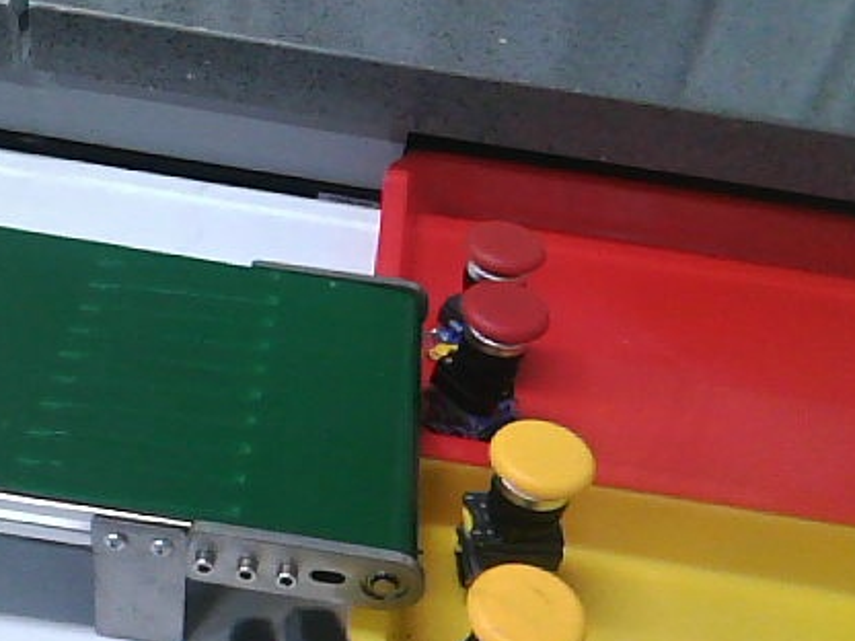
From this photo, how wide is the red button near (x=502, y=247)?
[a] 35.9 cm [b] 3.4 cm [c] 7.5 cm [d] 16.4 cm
b
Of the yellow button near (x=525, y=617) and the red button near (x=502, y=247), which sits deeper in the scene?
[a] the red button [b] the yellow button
a
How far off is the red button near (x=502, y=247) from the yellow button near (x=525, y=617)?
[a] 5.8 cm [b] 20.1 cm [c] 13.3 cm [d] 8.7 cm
b
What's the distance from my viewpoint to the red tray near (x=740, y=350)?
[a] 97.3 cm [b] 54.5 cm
b
